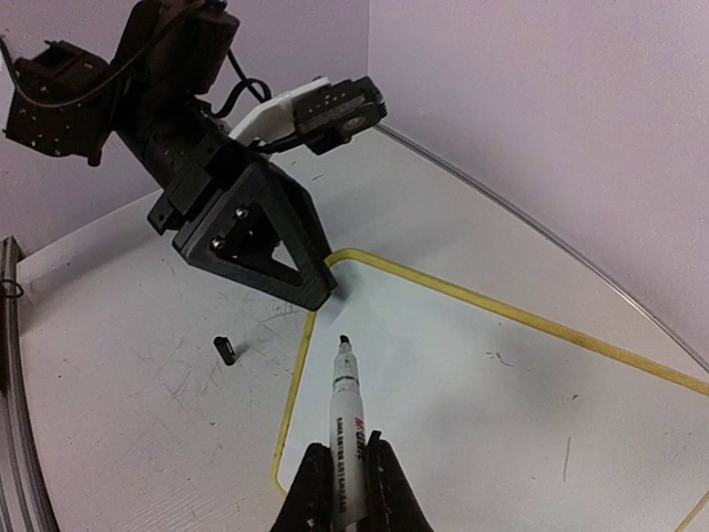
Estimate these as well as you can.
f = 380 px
I need to know which of pixel 486,216 and the marker located at 346,400 is farther from the camera.
Answer:
pixel 486,216
I need to know which of pixel 600,287 and pixel 81,51 is farther from the camera.
Answer:
pixel 600,287
I need to know which of pixel 102,265 and pixel 534,207 is farther from the camera.
Answer:
pixel 534,207
I need to know which of pixel 96,498 and pixel 487,466 is farther from the camera.
Answer:
pixel 96,498
